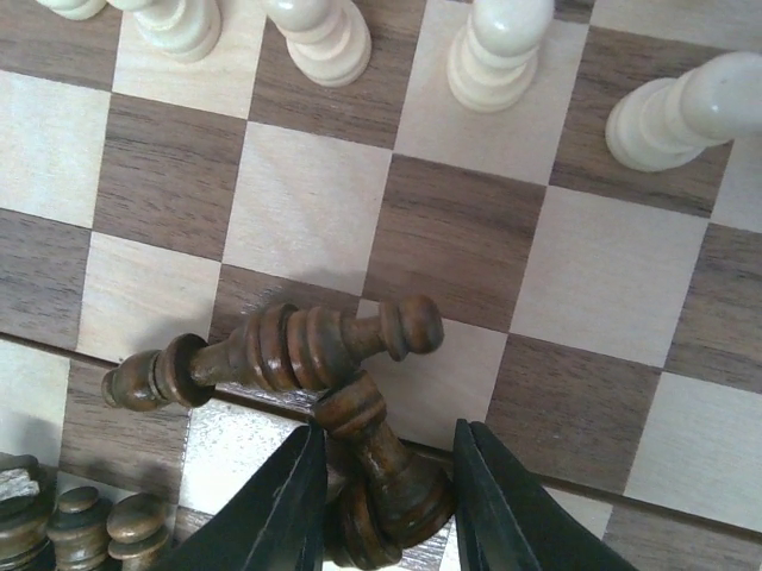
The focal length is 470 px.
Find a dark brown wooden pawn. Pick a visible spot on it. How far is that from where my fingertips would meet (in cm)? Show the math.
Where the fingertips would meet: pixel (389, 448), depth ≈ 9.6 cm
Dark brown wooden pawn: pixel (411, 490), depth ≈ 8.6 cm
Forward = object depth - fingertip depth = 8.6 - 9.6 = -1.0 cm
Right of the fingertips ≈ 0.4 cm
Down from the fingertips ≈ 0.5 cm
Distance = sqrt(forward^2 + right^2 + down^2) = sqrt((-1.0)^2 + 0.4^2 + 0.5^2) = 1.2 cm
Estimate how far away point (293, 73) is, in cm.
9.2
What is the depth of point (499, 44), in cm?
6.6
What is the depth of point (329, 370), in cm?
8.4
